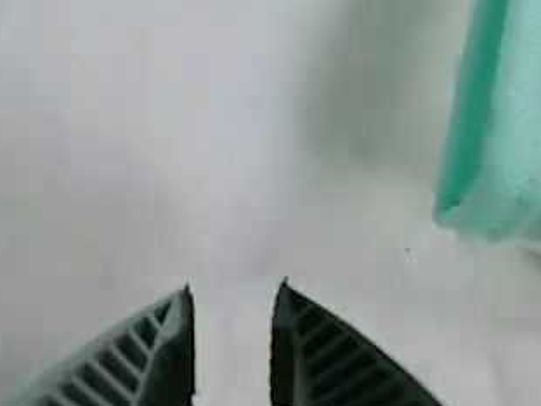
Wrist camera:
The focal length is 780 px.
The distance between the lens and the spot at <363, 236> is 18.4 cm.
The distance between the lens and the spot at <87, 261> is 18.1 cm.
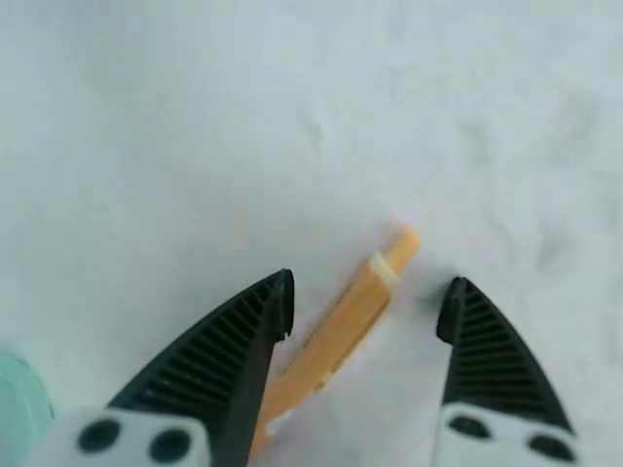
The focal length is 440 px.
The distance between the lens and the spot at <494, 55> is 11.6 cm.
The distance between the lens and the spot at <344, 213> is 13.6 cm.
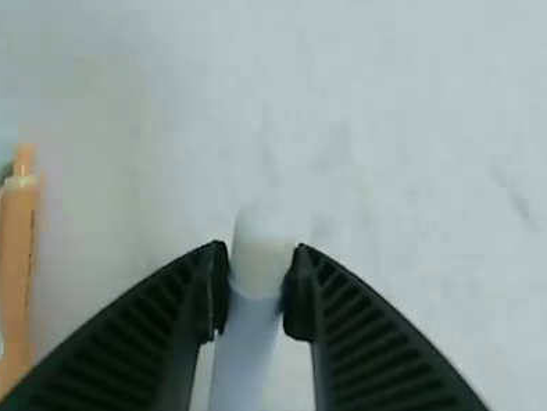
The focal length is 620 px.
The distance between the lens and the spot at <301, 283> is 12.2 cm.
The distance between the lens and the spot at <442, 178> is 19.1 cm.
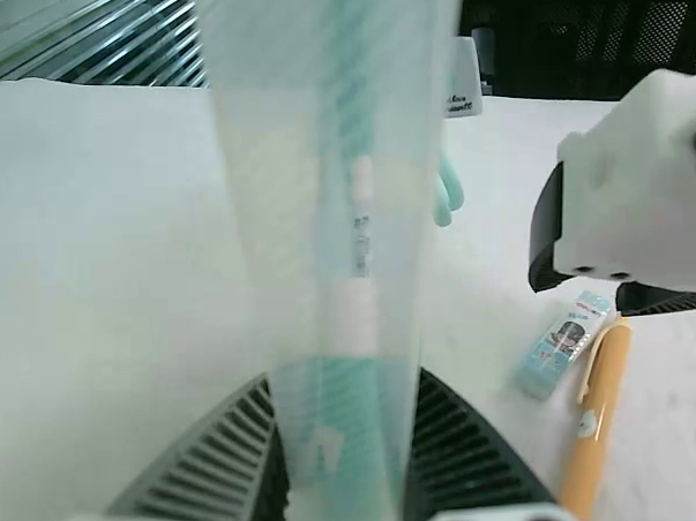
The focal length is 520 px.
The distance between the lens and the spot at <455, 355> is 25.2 cm.
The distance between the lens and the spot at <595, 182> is 14.0 cm.
